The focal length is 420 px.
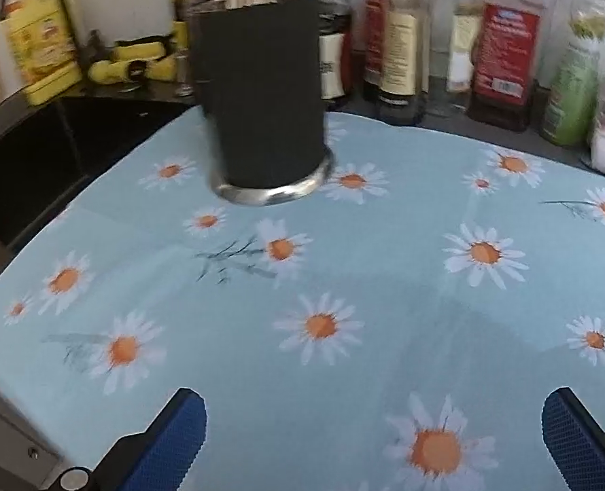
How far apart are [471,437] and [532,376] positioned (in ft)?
0.185

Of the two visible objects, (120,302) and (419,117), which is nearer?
(120,302)

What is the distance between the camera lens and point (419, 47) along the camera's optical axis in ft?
1.240

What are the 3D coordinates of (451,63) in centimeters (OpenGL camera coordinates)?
(15.3, 20.0, -40.1)

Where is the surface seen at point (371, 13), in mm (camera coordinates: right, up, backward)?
(66, 259, -410)

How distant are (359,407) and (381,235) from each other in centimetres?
13.9

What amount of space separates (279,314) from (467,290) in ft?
0.415

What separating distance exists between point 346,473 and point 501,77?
1.339ft

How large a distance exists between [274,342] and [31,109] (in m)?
0.741

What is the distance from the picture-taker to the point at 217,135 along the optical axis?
328 mm

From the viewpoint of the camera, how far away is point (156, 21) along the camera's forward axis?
652 mm

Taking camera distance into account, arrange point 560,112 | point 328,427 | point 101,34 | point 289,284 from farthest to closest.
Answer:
point 101,34 → point 560,112 → point 289,284 → point 328,427

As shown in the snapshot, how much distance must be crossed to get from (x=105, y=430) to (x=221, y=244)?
0.163m

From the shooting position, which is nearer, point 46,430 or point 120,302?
point 46,430

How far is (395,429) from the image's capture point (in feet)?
0.663

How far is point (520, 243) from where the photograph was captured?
29.2cm

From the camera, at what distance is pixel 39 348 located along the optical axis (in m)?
0.265

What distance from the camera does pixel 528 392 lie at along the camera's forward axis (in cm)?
20.5

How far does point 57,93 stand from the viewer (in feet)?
2.271

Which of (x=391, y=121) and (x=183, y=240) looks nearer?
(x=183, y=240)

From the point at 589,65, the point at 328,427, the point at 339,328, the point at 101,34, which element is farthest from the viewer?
the point at 101,34

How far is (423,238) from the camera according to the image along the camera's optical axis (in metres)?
0.305

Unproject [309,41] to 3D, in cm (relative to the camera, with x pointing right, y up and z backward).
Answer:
(0.0, 15.5, -29.2)
